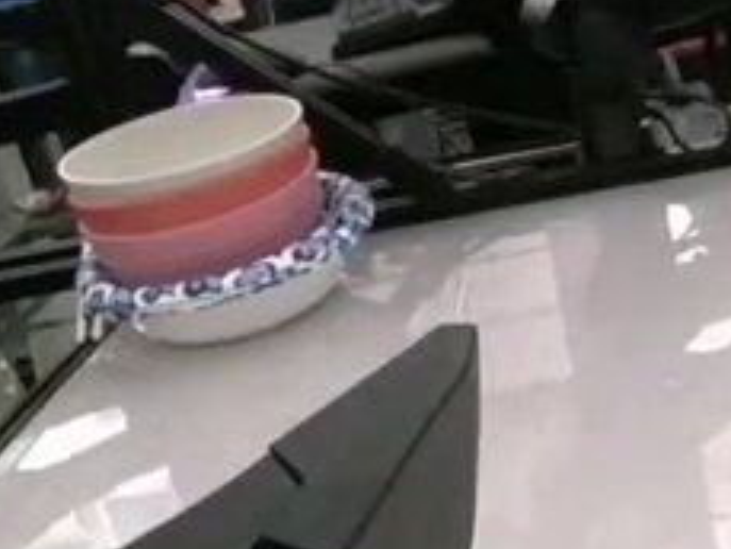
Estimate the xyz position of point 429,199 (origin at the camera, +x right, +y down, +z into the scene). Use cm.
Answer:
(5.5, -6.2, 85.5)

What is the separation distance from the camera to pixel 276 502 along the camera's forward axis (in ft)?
0.24

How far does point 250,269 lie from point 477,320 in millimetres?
147

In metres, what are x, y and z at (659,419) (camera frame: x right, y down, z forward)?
(0.141, 0.070, 0.487)

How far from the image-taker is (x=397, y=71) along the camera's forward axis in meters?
1.21

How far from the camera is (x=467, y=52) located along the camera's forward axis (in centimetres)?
116.1

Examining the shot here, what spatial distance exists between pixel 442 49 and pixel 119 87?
0.49m

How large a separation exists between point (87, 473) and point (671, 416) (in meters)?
0.31

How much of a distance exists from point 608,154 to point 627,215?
0.07m

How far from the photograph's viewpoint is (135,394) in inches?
26.27

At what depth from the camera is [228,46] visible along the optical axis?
2.686 feet

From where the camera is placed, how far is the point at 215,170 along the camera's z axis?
2.143 feet

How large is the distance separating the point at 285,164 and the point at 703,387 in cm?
30.9

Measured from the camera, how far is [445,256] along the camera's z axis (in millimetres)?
759

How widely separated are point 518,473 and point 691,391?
9.9 centimetres

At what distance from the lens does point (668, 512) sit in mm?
423

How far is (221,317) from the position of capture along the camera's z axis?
677 mm

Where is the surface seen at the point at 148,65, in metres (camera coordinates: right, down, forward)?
(-0.158, -0.157, 0.802)
